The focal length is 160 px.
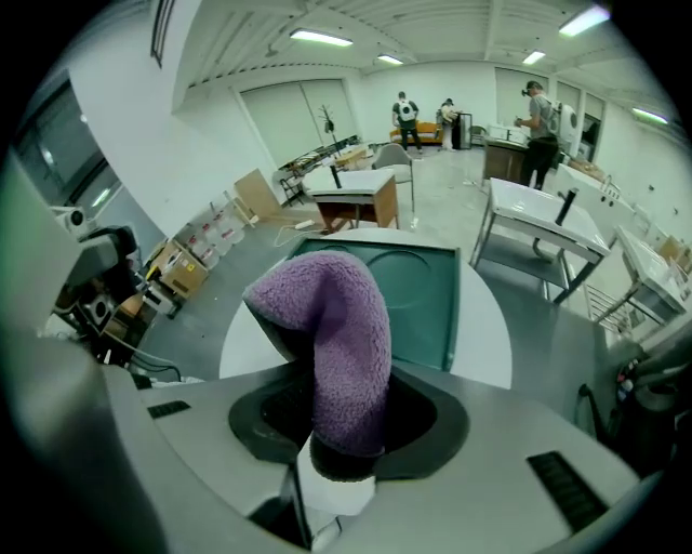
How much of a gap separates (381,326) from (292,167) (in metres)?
4.048

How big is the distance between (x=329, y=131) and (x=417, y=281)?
478.5 cm

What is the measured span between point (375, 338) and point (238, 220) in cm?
300.3

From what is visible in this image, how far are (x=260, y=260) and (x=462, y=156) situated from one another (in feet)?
15.638

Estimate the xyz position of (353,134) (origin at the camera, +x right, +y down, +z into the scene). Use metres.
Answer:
(0.095, -4.436, 4.062)

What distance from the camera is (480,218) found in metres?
1.597

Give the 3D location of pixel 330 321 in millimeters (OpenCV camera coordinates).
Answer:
(-10, 22, 83)

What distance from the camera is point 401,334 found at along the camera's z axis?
145 mm

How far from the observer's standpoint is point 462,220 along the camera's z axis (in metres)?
1.659

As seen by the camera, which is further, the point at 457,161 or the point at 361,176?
the point at 457,161

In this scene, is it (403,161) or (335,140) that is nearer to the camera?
(403,161)

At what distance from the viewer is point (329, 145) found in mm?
3680

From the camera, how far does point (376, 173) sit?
1109mm

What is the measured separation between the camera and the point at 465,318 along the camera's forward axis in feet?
0.629

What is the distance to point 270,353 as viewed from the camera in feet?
0.812

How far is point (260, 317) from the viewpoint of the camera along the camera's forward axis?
0.246ft

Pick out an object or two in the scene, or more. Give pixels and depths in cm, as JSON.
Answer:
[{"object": "purple cloth", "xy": [337, 315], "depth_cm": 8.3}]

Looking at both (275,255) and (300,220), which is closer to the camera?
(275,255)
